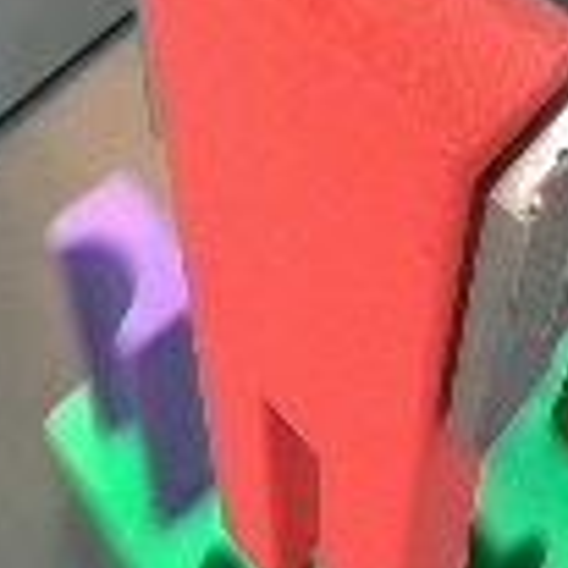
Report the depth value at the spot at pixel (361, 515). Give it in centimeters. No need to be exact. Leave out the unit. 16
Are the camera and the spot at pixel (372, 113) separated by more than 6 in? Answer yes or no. No.
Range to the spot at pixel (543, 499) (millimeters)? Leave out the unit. 390
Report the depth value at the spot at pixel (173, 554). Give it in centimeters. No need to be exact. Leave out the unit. 38
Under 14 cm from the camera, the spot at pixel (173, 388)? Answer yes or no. No.
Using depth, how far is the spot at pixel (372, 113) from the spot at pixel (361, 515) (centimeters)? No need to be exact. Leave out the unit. 7
